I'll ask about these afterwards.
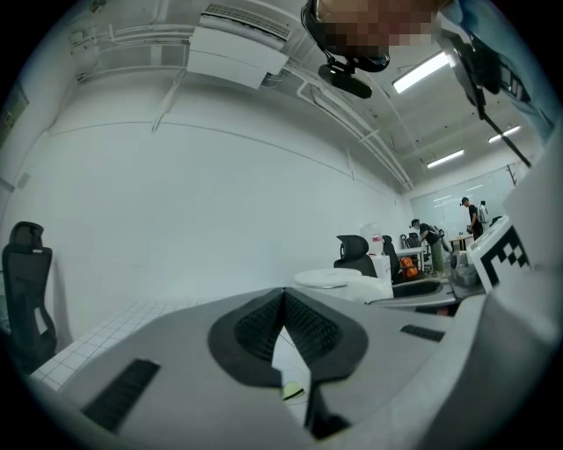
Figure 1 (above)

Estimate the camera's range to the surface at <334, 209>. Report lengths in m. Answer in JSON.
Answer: {"value_m": 1.398}
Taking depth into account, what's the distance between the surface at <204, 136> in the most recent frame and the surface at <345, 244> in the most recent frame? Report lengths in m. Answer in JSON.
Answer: {"value_m": 1.284}
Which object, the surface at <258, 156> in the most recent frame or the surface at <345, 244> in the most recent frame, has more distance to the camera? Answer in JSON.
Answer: {"value": "surface at <258, 156> in the most recent frame"}
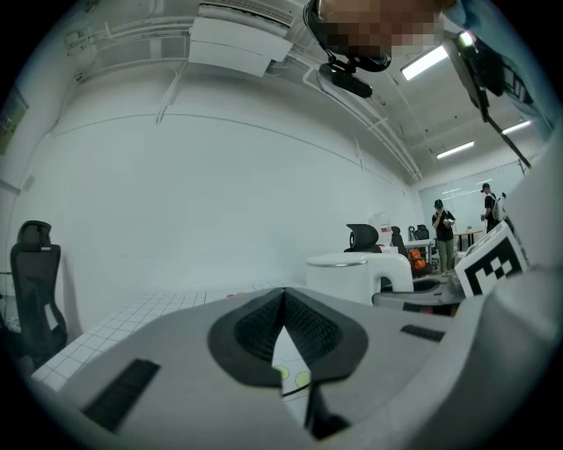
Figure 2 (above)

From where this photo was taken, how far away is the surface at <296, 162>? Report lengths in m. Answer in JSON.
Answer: {"value_m": 1.122}
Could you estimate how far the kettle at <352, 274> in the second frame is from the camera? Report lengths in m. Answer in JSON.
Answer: {"value_m": 0.172}
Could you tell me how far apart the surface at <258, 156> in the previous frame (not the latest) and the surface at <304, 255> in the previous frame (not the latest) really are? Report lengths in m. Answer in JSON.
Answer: {"value_m": 0.952}
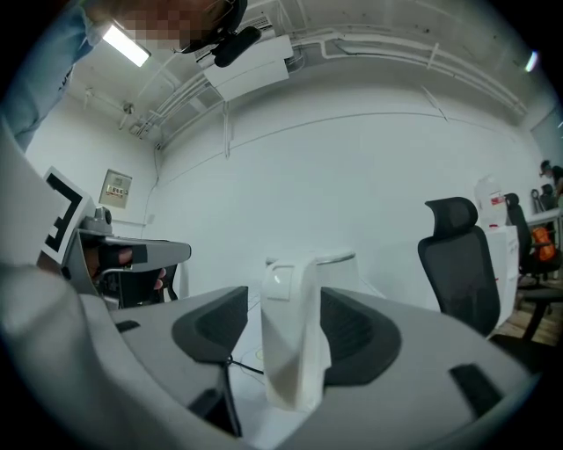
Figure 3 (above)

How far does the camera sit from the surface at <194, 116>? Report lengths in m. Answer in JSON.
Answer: {"value_m": 1.428}
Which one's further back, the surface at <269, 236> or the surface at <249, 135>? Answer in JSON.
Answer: {"value": "surface at <249, 135>"}
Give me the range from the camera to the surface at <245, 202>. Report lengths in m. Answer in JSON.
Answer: {"value_m": 1.086}
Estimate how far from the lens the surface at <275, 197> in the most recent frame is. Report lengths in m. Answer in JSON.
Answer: {"value_m": 1.009}
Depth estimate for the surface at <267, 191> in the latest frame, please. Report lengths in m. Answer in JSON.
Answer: {"value_m": 1.036}
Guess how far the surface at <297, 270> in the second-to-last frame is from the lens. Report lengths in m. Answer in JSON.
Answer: {"value_m": 1.009}
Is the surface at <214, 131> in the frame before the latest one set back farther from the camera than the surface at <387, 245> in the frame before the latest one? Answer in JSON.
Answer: {"value": false}
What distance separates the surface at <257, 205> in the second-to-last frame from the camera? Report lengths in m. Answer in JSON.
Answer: {"value_m": 0.923}
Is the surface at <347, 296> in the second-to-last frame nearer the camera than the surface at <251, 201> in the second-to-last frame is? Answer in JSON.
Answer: {"value": true}
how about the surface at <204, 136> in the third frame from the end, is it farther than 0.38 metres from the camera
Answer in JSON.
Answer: {"value": true}
